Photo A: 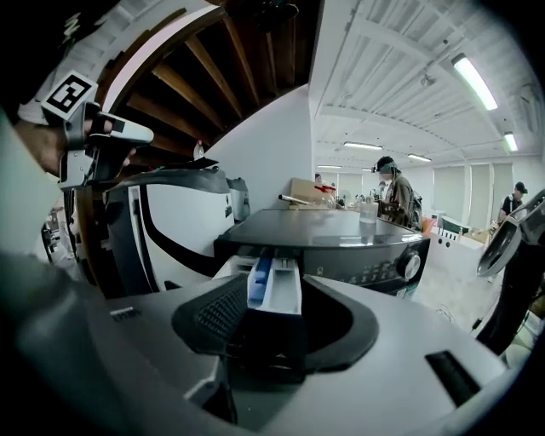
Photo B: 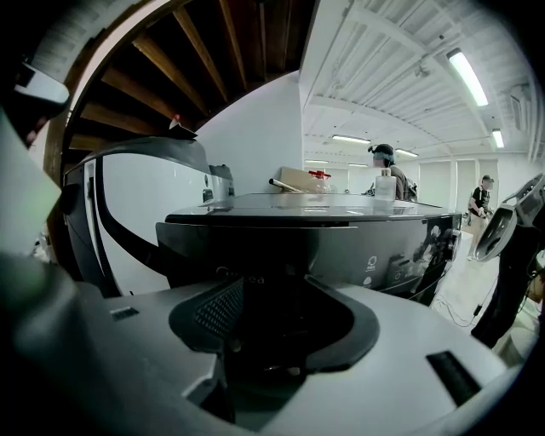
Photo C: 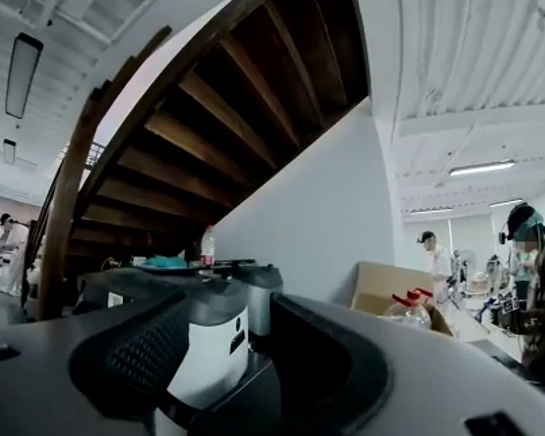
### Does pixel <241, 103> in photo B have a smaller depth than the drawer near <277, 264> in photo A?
nope

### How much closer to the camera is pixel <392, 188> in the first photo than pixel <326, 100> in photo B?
76.1 centimeters

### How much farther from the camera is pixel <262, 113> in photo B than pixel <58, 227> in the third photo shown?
45.4 centimeters

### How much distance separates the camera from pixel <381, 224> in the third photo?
about 154.1 centimeters

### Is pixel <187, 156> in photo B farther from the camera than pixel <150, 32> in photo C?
nope

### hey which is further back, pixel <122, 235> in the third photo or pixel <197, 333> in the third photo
pixel <122, 235> in the third photo

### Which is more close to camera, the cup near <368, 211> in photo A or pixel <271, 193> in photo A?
the cup near <368, 211> in photo A

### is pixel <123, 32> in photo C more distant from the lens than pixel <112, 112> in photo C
nope

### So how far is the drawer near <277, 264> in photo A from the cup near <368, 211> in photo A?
about 39.0 centimeters

